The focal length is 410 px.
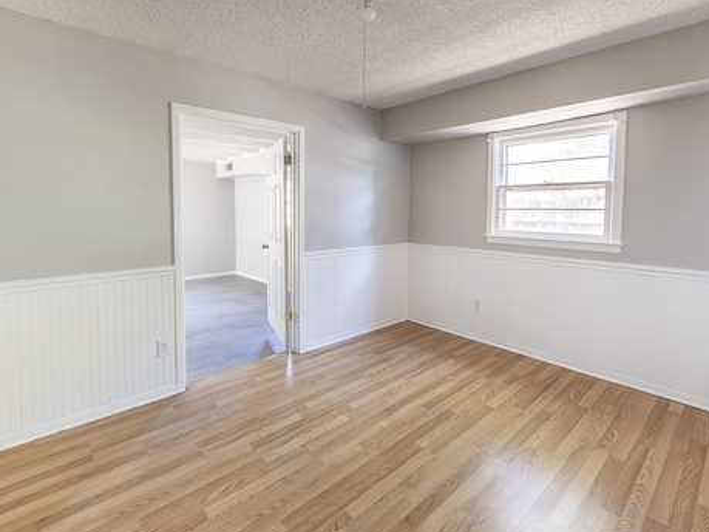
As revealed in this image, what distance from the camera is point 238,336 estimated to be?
4.41m

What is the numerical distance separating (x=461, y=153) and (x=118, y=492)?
408 cm

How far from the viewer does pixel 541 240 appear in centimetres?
390

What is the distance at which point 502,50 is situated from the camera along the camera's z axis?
2975 millimetres

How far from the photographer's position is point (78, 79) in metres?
2.43

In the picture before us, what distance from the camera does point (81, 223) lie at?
2.48 metres

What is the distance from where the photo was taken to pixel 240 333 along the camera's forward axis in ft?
14.8

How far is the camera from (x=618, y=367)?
3.47 metres

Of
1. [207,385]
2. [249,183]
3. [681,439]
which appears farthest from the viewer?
[249,183]

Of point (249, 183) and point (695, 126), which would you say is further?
point (249, 183)

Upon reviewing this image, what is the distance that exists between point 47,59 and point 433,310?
408 cm

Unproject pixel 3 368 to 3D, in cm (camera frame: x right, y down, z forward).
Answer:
(-204, 60, 222)

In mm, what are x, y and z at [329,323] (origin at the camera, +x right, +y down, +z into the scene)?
(-272, 601, 4223)

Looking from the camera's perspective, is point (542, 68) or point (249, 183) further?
point (249, 183)

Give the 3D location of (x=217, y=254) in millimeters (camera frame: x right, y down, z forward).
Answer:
(-2925, -236, 8488)

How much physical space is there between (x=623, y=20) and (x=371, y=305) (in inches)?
123

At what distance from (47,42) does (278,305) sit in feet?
9.00

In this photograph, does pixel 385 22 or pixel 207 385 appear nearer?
pixel 385 22

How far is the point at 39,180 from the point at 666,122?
4168mm

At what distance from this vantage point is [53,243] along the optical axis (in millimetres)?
2377

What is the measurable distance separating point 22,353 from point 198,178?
6.28 meters

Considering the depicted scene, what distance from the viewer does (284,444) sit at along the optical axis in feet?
7.87

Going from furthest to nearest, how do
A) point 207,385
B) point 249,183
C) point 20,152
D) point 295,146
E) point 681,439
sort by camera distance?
point 249,183
point 295,146
point 207,385
point 681,439
point 20,152
